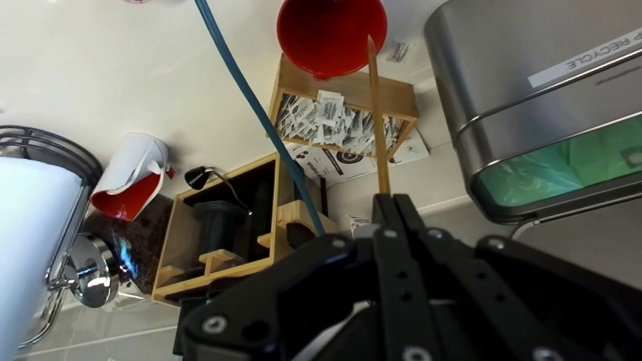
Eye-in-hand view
(1) Which is the more faraway one, the spot at (593, 28) or the spot at (128, 52)?
A) the spot at (593, 28) B) the spot at (128, 52)
Solution: B) the spot at (128, 52)
(2) What depth does the camera see the spot at (194, 260) at?
A) 69 cm B) 35 cm
Solution: A) 69 cm
(3) Estimate depth: the spot at (494, 78).
A) 31 cm B) 18 cm
Solution: A) 31 cm
